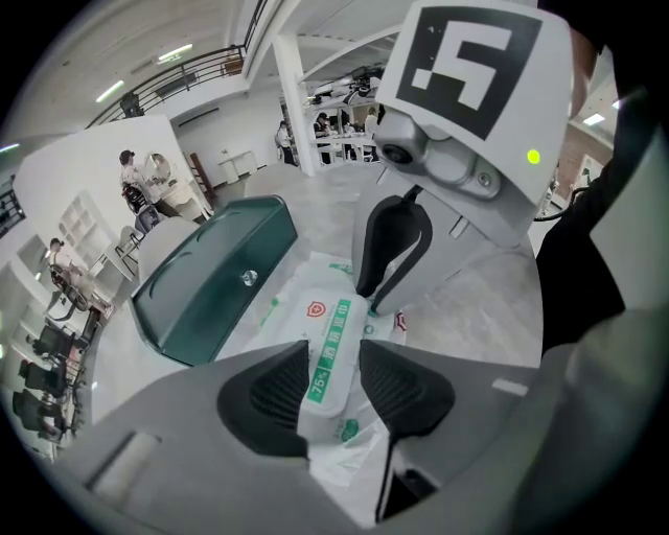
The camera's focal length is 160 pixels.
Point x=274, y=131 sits 421 cm from the camera.
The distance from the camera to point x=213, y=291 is 15 cm.
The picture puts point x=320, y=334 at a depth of 12 cm.
